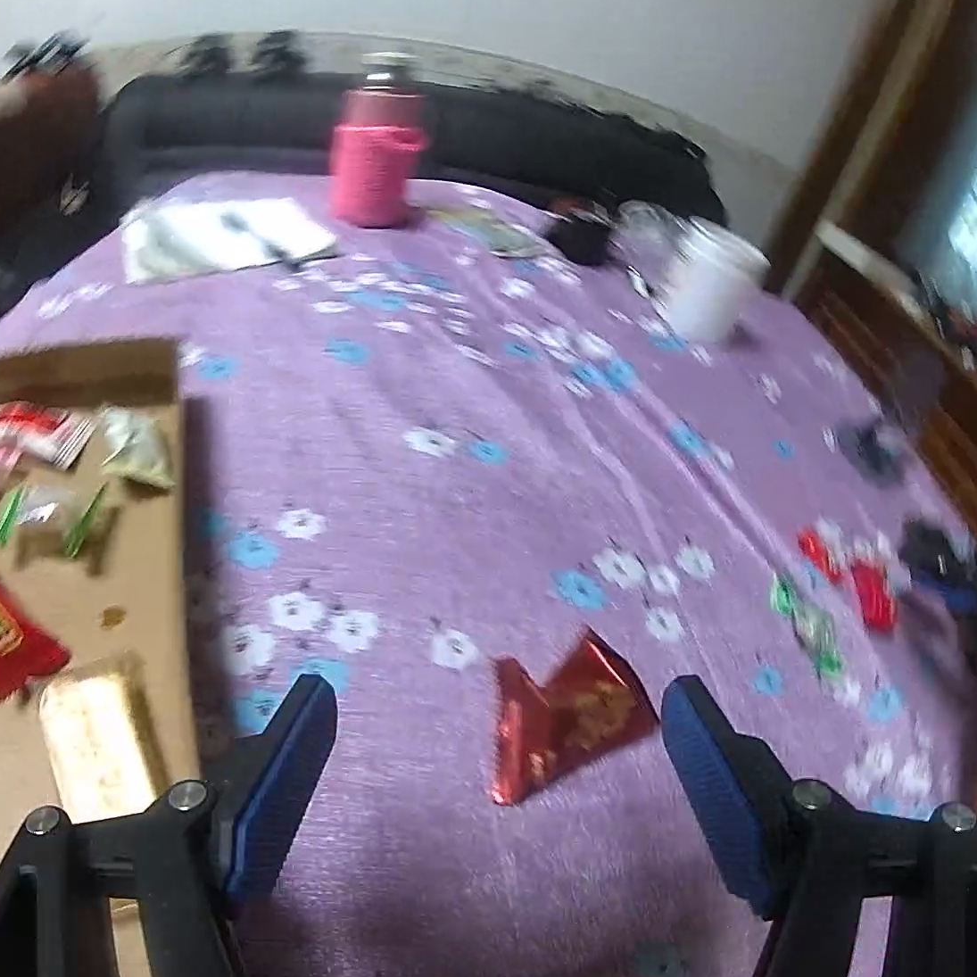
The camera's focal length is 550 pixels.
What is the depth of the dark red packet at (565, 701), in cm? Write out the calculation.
True size ≈ 5.7 cm
Edge pixels: (493, 740), (631, 666)
Apparent size = √((631 − 493)² + (740 − 666)²) = 157 px
Depth = focal length × true size ÷ apparent size = 550 × 5.7 ÷ 157 = 20.0 cm
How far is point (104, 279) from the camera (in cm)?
30.7
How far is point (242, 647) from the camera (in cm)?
18.7
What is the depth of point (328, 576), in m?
0.219
